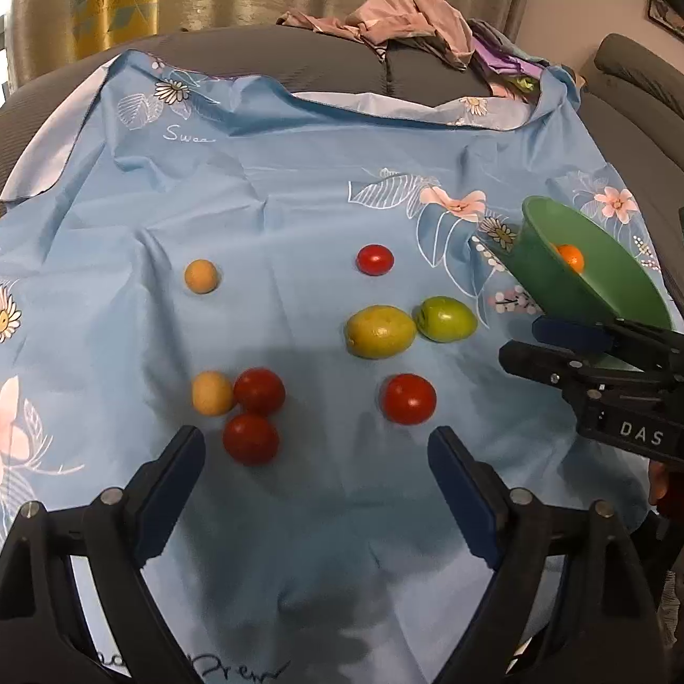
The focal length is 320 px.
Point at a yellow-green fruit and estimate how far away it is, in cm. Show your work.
Pixel: (380, 331)
Edge pixels: (345, 340), (415, 322)
Apparent size = √((415 - 345)² + (340 - 322)²) = 72 px
Physical size ≈ 4.7 cm
Depth = focal length × physical size / apparent size = 320 × 4.7 / 72 = 20.9 cm
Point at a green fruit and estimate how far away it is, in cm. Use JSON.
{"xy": [445, 318], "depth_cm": 20.8}
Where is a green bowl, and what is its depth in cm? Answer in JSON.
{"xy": [555, 284], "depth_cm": 19.4}
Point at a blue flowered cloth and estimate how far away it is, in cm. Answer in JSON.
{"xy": [266, 200], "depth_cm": 25.9}
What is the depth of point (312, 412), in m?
0.19
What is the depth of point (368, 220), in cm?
29.0
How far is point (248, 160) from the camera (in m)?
0.36
